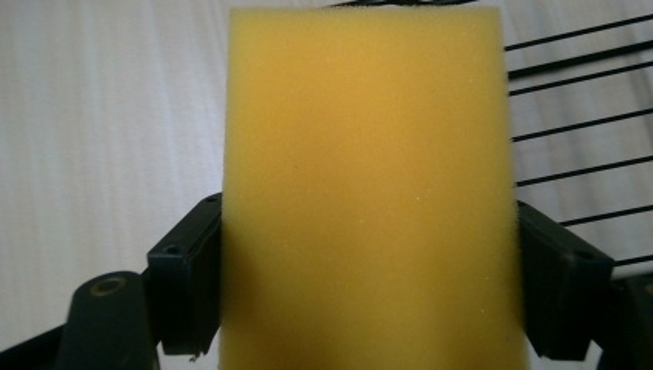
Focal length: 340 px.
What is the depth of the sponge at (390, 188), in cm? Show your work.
Real size: about 6.1 cm
Endpoints: (224, 188), (513, 188)
Apparent size = 513 - 224 = 289 px
Distance = focal length * real size / apparent size = 340 * 6.1 / 289 = 7.2 cm
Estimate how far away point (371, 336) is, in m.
0.07
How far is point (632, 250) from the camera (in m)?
0.15
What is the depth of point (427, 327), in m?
0.07
